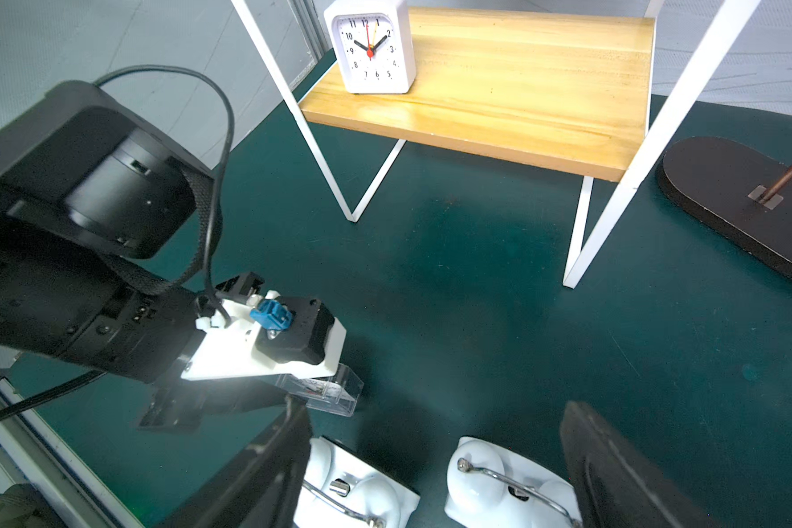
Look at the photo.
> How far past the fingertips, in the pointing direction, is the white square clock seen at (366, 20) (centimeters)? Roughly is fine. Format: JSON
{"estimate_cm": 22}
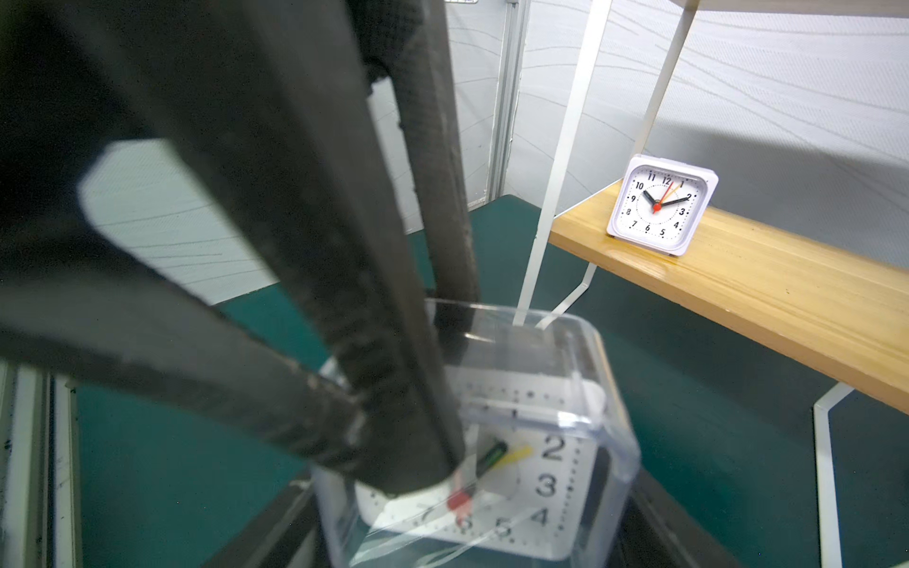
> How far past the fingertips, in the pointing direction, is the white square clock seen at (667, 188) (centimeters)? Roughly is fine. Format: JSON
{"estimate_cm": 18}
